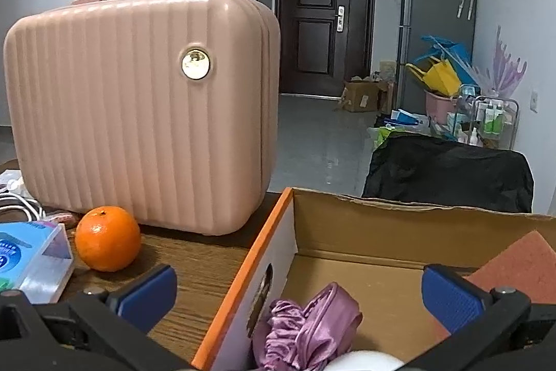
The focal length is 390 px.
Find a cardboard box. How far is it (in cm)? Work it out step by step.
Position in the image: (361, 94)
Endpoints: (341, 96), (378, 96)
Size in the image = 378 − 341 = 37 px
Physical size ≈ 39.8 cm
Distance = focal length × physical size ÷ size in the image = 390 × 39.8 ÷ 37 = 419.5 cm
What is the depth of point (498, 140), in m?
1.74
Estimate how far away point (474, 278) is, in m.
0.25
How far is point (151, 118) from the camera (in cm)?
32.5
